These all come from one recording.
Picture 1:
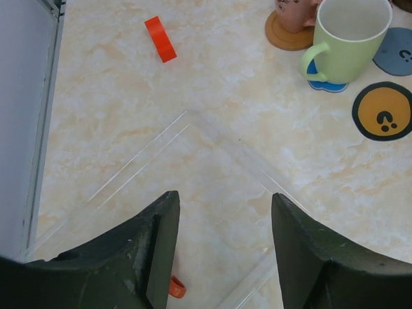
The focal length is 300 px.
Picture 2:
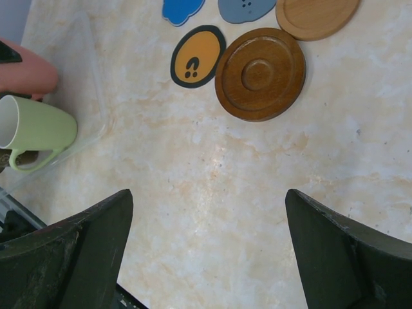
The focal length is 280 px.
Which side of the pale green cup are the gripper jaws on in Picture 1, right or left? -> left
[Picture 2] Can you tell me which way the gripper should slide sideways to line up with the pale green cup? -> left
